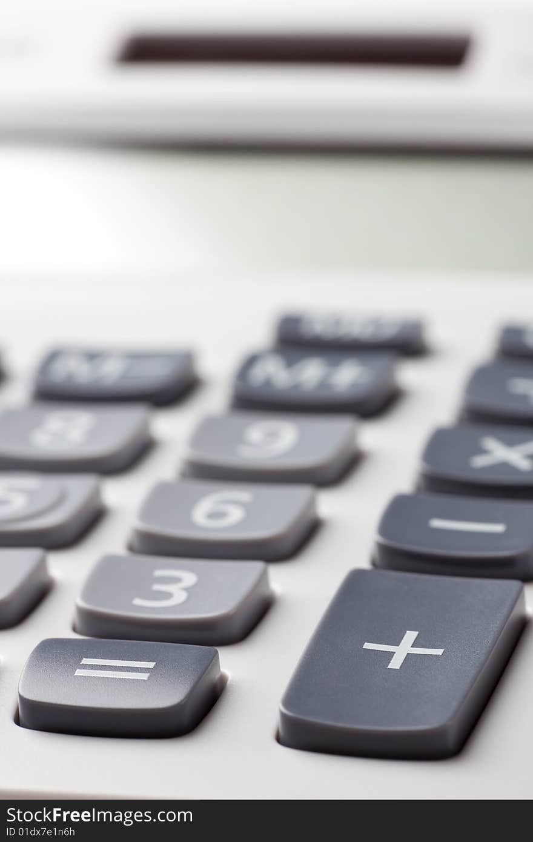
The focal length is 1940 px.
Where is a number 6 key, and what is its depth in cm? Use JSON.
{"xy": [224, 520], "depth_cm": 15.1}
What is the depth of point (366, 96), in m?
0.199
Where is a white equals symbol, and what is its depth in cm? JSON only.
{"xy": [112, 671], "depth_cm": 13.1}
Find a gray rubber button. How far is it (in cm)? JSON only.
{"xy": [401, 664], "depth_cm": 13.0}
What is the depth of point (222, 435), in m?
0.167
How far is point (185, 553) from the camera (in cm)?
15.0
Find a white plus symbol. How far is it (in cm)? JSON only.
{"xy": [403, 649], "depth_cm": 13.1}
